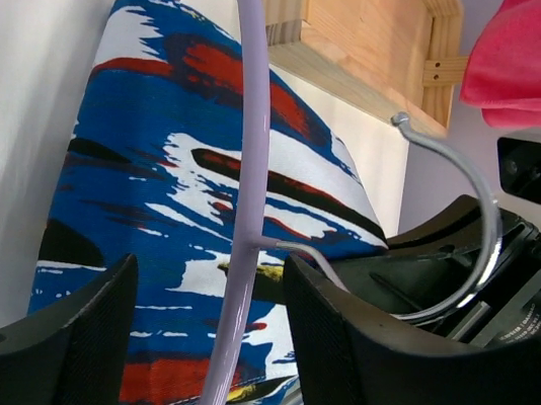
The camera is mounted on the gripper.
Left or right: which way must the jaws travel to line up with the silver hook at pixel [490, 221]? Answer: Pretty sure it's right.
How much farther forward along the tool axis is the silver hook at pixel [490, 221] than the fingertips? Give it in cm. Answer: About 6.2 centimetres, forward only.
